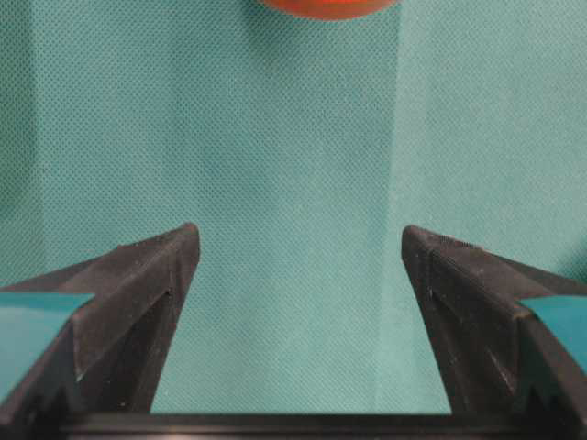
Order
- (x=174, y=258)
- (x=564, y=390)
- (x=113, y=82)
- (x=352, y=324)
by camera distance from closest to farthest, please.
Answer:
1. (x=564, y=390)
2. (x=174, y=258)
3. (x=113, y=82)
4. (x=352, y=324)

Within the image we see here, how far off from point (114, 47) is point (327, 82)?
74mm

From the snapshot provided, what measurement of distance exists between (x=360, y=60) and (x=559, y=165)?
0.085 m

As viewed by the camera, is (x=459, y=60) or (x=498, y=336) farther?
(x=459, y=60)

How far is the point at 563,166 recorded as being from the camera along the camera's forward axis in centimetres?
21.9

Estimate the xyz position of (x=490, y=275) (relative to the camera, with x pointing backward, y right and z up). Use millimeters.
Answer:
(-115, 41, -12)

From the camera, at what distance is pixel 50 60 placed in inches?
7.70

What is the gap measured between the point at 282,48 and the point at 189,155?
0.049 meters

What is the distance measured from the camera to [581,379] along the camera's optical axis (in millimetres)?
85

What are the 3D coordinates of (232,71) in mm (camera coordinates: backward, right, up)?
(-202, -18, 50)

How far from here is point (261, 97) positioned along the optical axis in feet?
0.671

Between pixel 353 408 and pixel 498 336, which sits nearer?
pixel 498 336

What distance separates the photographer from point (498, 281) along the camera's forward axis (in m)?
0.111

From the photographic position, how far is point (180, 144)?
205 mm

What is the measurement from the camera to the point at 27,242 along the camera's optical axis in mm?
206

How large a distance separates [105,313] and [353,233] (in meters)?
0.126

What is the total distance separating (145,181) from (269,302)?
0.064m

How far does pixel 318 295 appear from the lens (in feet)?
0.721

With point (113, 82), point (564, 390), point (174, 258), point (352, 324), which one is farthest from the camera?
point (352, 324)

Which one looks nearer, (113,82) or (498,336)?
(498,336)

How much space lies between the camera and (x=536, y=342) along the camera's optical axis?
8.8cm

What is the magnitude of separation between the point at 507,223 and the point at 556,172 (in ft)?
0.085

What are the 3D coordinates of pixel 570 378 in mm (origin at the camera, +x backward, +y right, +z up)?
(-85, 42, -24)
